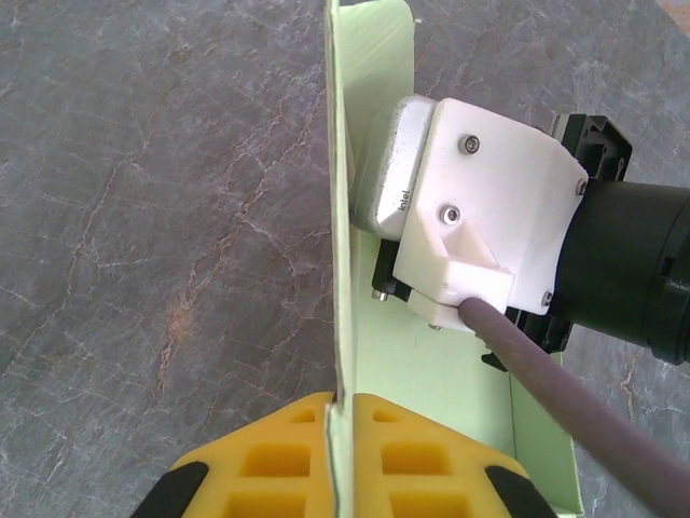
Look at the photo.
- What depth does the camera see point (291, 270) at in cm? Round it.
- 23 cm.
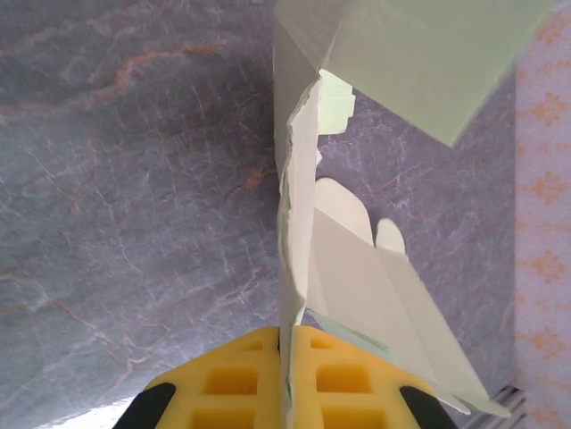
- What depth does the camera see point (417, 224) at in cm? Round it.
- 42 cm.
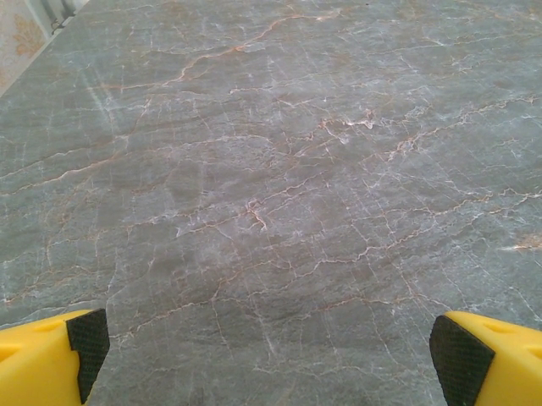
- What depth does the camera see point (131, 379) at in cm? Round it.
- 14 cm.
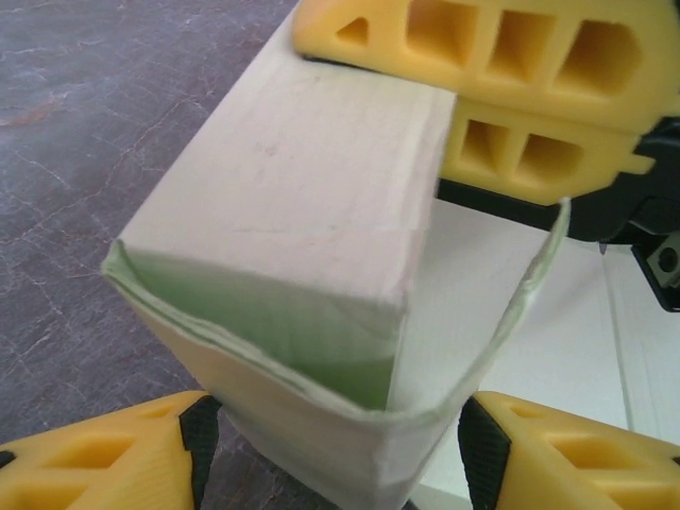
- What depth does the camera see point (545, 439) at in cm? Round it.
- 7 cm.
